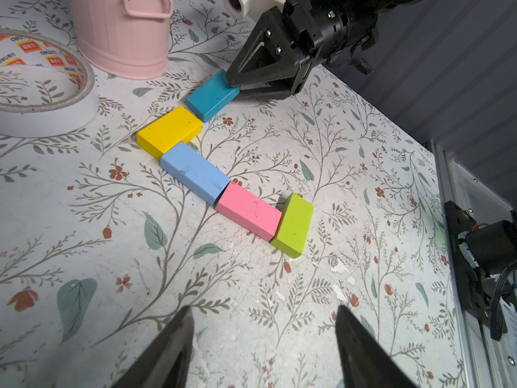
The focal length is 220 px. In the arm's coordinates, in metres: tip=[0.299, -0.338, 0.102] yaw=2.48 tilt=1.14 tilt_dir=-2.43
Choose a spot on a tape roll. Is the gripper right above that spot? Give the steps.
Tape roll: pixel (23, 85)
Where the gripper would land: (217, 336)
Gap right in the picture ≈ -0.194 m
Gap up in the picture ≈ 0.170 m
Picture right, in the arm's axes = (cos(yaw), sin(yaw)) = (cos(2.48), sin(2.48)) = (-0.789, 0.614)
Picture up, in the arm's axes = (-sin(yaw), cos(yaw)) = (-0.614, -0.789)
Move = gap right × picture right + gap up × picture up = -0.194 × (-0.789, 0.614) + 0.170 × (-0.614, -0.789) = (0.049, -0.253) m
New position = tip + move = (0.299, -0.338) + (0.049, -0.253) = (0.348, -0.591) m
Length of the move = √(0.049² + (-0.253)²) = 0.258 m
Lined up (within 0.02 m)? 0.258 ≥ 0.02, so no
